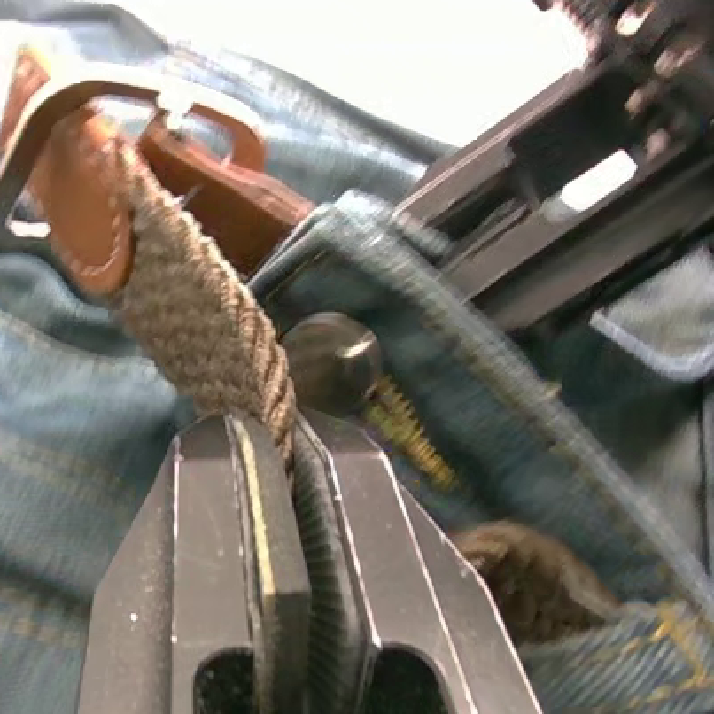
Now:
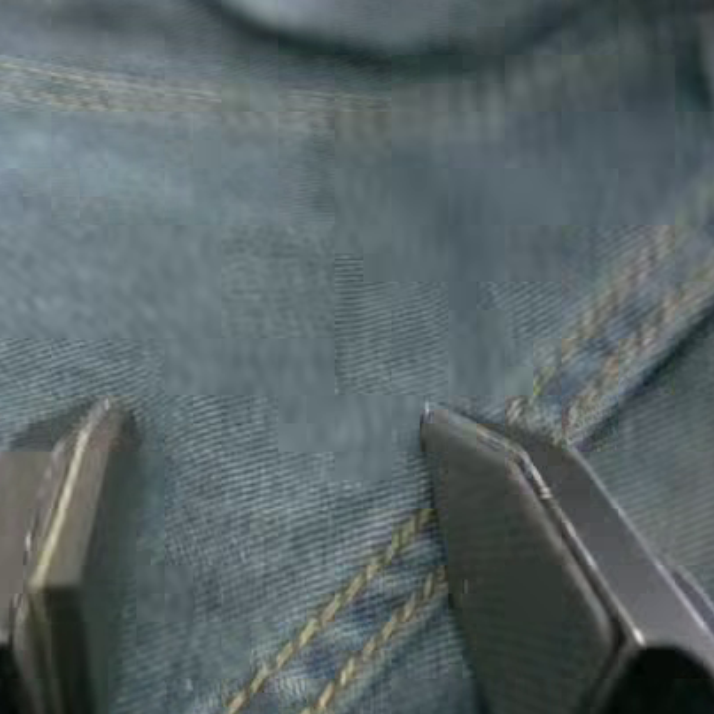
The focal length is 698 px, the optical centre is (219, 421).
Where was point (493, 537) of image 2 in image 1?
on the gripper
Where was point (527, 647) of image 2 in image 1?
on the gripper
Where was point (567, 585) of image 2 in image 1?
on the gripper
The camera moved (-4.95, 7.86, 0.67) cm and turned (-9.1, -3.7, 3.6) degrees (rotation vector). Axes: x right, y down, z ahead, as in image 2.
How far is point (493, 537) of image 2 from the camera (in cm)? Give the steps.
In image 1: it moves with the camera, so can't triangulate
Depth by eye ≈ 7.5 cm
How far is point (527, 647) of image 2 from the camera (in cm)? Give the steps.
In image 1: it moves with the camera, so can't triangulate
Depth by eye ≈ 6.8 cm
